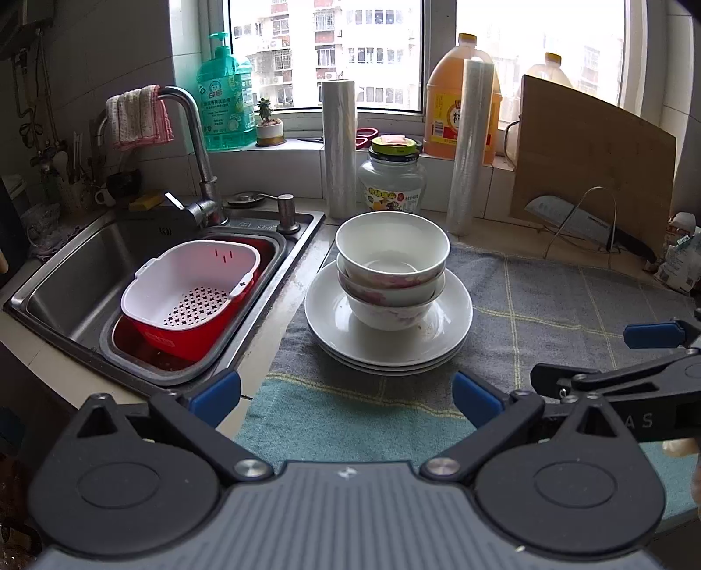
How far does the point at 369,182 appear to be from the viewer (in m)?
0.502

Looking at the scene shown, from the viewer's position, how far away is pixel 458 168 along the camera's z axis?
48.0 cm

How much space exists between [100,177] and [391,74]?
814 millimetres

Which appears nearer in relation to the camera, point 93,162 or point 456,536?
point 456,536

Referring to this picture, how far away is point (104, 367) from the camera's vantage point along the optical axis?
324 mm

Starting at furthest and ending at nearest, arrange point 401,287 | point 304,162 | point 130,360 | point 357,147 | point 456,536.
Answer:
point 304,162
point 357,147
point 130,360
point 401,287
point 456,536

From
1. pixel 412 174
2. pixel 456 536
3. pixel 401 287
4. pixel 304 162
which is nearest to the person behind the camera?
pixel 456 536

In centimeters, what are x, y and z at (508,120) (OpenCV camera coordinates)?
(31.1, -33.4, 51.0)

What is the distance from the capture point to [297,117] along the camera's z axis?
2.196 feet

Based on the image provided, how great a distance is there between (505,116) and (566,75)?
0.161 metres

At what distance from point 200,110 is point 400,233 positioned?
0.588 m

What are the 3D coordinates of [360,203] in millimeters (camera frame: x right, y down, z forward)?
(27, -177, 621)

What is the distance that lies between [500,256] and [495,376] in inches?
9.31

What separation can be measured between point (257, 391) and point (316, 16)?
747 millimetres

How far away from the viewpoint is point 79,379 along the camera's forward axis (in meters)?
0.312

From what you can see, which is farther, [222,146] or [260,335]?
[222,146]

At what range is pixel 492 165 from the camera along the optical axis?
53.7 cm

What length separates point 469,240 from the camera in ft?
1.752

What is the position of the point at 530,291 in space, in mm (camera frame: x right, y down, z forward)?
(269, -4, 425)

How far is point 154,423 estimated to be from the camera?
81 millimetres

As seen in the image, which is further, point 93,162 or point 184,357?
point 93,162

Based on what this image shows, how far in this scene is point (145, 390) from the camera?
304 mm

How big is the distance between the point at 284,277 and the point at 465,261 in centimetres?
26.9
